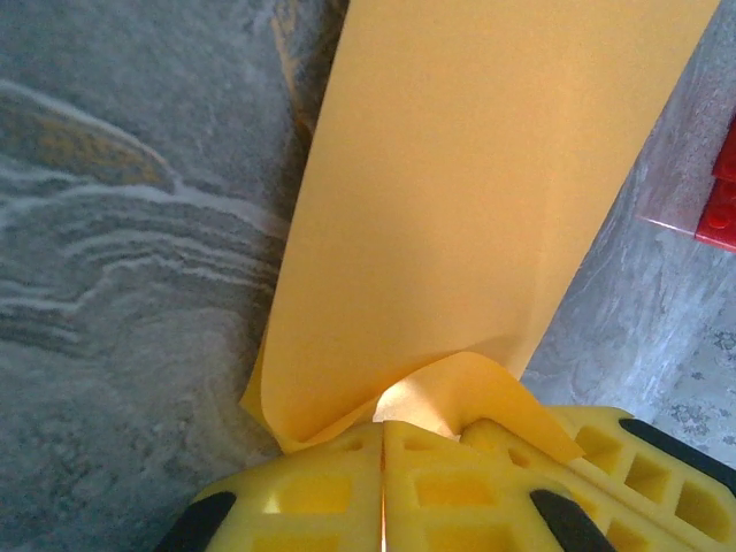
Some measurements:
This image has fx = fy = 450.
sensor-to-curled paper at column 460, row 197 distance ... 78 mm
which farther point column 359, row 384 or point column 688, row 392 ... point column 688, row 392
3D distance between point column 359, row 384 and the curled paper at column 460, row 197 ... 37 mm
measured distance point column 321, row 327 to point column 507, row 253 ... 50 mm
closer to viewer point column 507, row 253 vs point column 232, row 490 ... point column 232, row 490
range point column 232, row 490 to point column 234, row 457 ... 5 mm
